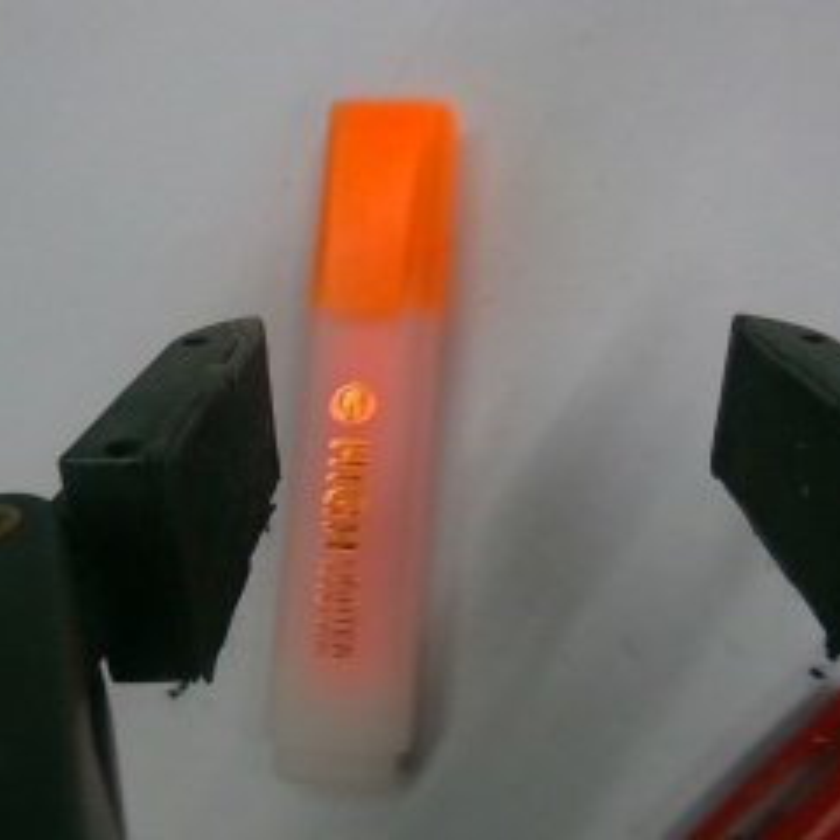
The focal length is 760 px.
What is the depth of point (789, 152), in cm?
13.9
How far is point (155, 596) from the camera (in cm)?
7.7
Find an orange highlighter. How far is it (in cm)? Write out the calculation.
Pixel: (369, 411)
Endpoints: (337, 781), (388, 104)
Size in the image = sqrt((388 - 337)^2 + (781 - 104)^2) = 679 px
True size ≈ 11.8 cm
Distance from the camera = focal length * true size / size in the image = 760 * 11.8 / 679 = 13.2 cm
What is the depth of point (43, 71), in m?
0.162
